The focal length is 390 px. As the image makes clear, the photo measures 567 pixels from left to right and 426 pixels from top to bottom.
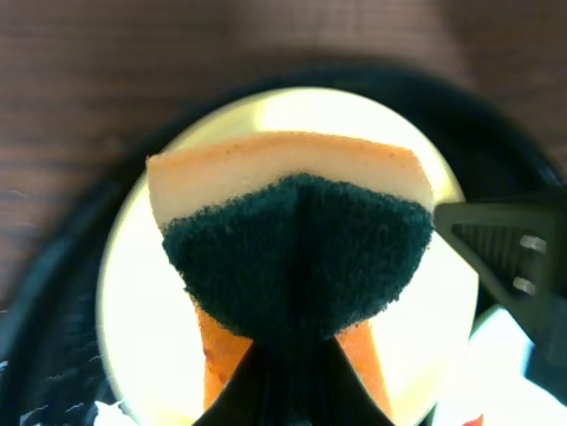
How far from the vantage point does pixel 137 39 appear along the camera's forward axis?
16.9cm

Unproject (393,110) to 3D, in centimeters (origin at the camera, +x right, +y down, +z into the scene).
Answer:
(6.0, -5.6, 20.7)

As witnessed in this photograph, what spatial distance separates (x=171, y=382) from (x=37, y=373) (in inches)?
2.13

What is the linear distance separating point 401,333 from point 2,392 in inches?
7.53

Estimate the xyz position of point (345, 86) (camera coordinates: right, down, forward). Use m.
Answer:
(0.032, -0.065, 0.196)

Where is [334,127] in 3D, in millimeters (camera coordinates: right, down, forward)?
(25, -41, 184)

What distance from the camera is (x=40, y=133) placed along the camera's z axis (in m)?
0.160

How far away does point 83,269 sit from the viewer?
6.27 inches

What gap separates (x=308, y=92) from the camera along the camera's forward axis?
0.593 feet

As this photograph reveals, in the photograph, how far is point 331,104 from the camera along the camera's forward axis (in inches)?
7.20

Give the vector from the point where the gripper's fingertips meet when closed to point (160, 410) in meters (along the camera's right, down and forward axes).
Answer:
(-0.057, 0.055, 0.078)

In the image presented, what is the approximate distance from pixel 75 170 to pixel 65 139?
1.4cm

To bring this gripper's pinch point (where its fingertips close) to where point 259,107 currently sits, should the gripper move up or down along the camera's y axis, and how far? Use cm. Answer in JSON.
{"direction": "up", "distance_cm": 8.2}

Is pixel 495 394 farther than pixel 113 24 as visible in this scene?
Yes

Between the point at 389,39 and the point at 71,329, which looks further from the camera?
the point at 389,39

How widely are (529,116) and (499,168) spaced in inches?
1.77

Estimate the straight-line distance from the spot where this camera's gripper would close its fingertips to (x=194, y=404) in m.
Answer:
0.110

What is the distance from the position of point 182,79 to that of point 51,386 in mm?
143

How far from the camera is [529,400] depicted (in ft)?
0.780

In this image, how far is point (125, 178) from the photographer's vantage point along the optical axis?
0.170m

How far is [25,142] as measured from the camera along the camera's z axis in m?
0.158

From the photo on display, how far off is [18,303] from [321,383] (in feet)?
0.491

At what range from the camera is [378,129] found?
0.191 m

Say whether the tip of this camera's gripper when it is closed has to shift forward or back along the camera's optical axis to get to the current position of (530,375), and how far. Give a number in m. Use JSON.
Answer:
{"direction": "forward", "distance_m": 0.048}
